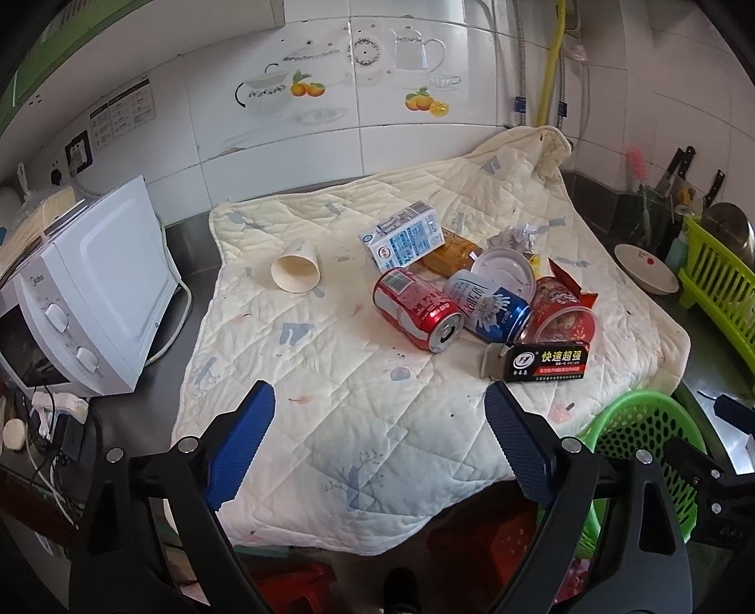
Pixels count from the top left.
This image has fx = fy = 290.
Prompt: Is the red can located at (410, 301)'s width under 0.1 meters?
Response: yes

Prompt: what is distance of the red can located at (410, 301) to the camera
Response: 32.8 centimeters

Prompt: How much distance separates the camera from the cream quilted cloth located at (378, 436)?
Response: 26.4 centimeters

